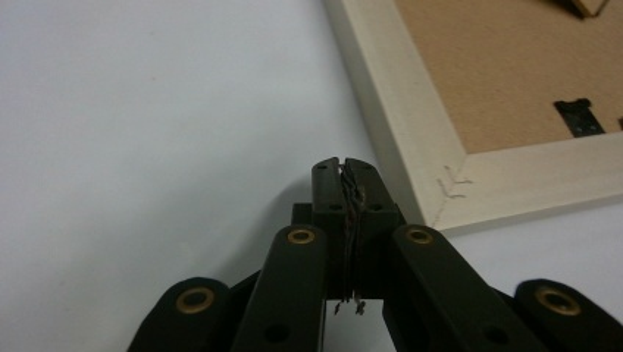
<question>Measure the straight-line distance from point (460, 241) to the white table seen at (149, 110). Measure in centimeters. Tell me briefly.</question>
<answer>12.8cm or so.</answer>
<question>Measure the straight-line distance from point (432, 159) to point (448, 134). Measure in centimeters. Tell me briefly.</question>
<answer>1.6cm or so.</answer>
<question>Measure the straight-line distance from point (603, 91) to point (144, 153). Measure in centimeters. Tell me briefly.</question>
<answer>21.3cm or so.</answer>
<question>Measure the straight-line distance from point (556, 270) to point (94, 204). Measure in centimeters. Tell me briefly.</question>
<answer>16.4cm or so.</answer>
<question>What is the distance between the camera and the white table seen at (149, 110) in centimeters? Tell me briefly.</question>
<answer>Its depth is about 12.4cm.</answer>
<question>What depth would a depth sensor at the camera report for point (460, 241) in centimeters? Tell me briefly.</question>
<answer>11.7cm.</answer>
